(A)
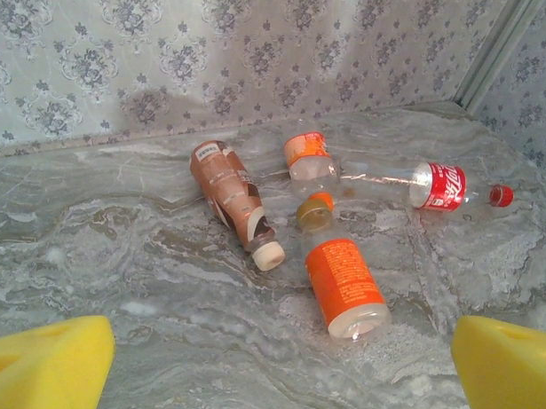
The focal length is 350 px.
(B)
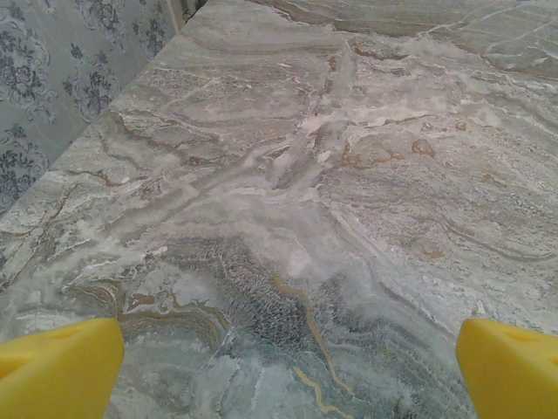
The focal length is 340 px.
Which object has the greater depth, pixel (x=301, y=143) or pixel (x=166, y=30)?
pixel (x=166, y=30)

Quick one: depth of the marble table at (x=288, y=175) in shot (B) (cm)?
20.5

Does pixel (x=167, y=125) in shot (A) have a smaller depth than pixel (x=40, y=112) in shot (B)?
no

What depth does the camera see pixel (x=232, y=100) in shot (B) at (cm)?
25.6

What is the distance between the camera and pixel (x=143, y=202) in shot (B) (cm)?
20.1

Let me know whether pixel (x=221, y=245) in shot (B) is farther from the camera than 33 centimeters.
no

